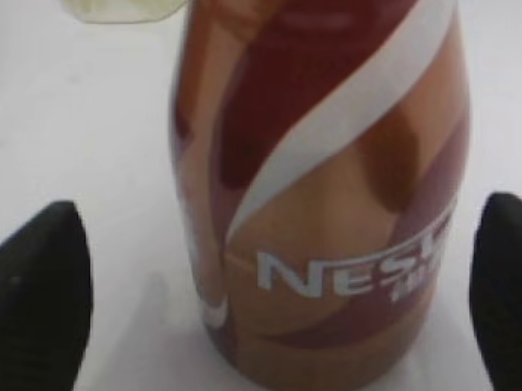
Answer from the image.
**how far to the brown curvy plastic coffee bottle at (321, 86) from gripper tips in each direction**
The move is 0.2 inches right, 1.3 inches up and 0.2 inches back.

